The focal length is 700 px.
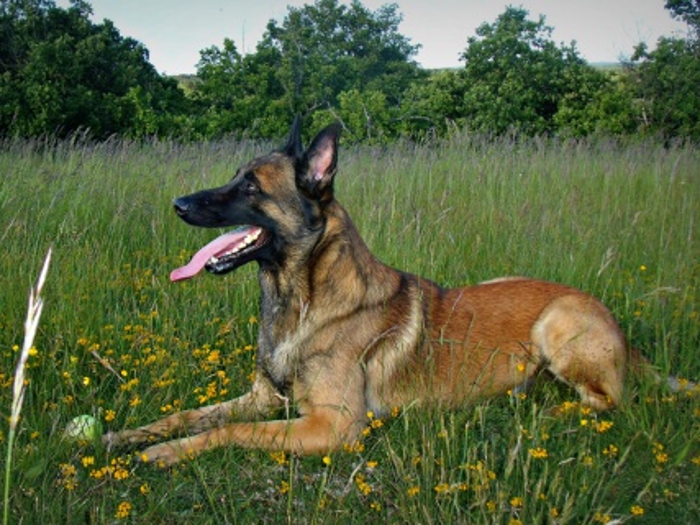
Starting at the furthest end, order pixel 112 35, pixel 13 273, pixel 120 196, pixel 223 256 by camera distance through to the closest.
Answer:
pixel 112 35 > pixel 120 196 > pixel 13 273 > pixel 223 256

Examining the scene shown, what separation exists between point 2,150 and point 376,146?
471cm

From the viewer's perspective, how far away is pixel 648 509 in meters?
2.28

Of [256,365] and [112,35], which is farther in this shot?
[112,35]

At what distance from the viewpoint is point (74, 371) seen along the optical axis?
308cm

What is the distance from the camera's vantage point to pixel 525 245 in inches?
203

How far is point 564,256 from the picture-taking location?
4930mm

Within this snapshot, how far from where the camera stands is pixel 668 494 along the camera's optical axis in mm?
2286

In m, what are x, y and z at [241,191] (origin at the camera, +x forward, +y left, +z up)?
(3.22, 0.50, 0.33)

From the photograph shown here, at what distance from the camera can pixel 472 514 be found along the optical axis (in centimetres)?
217

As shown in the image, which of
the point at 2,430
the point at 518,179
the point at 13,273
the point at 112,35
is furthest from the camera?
the point at 112,35

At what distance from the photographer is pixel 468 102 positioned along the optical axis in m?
16.4

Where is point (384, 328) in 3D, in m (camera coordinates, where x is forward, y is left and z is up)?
(3.26, -0.16, -0.31)

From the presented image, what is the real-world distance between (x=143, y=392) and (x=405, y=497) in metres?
1.46

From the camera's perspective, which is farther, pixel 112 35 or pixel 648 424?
pixel 112 35

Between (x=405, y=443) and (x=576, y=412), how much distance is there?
34.8 inches

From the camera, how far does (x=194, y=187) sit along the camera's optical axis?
21.8 ft

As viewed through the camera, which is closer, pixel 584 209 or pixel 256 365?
pixel 256 365

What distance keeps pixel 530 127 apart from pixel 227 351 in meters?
13.7

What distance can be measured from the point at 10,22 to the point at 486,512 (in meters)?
18.5

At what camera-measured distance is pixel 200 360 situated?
347 centimetres

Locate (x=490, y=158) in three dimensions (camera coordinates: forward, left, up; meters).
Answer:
(8.08, -1.60, 1.19)

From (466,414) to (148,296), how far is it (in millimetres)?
2228
